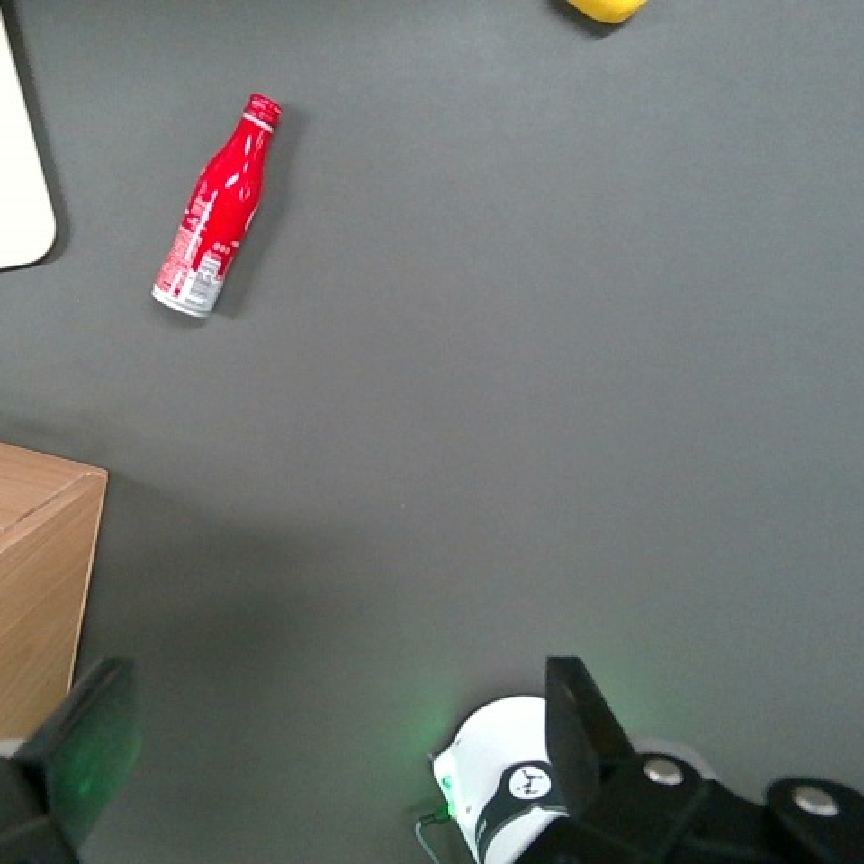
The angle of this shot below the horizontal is 76 deg.
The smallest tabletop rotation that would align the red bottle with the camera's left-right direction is 62 deg.
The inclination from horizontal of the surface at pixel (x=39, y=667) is 89 deg.
